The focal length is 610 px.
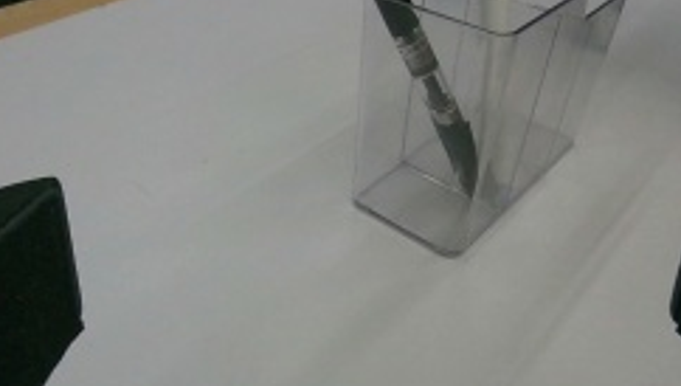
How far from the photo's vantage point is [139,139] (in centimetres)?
32.8

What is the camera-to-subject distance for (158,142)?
0.33 m

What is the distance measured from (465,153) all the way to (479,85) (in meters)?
0.03

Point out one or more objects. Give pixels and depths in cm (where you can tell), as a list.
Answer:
- clear two-compartment holder (530, 71)
- black pen (409, 43): 22.5 cm

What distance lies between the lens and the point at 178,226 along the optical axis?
0.903 ft

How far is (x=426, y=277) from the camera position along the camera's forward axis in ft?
0.84

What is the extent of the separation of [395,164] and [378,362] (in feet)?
0.28

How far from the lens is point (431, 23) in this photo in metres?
0.21

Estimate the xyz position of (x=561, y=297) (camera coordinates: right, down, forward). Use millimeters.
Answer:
(91, 43, 250)

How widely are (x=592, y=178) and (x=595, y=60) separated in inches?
2.38

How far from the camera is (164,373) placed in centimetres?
21.4

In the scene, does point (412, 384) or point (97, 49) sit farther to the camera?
point (97, 49)

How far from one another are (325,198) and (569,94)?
12.3 centimetres

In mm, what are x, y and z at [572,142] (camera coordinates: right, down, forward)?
(124, -27, 330)

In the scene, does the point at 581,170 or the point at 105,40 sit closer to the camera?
the point at 581,170

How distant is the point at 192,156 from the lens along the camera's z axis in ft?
1.04

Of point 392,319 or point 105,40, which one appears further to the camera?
point 105,40

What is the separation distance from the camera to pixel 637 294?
0.832 feet
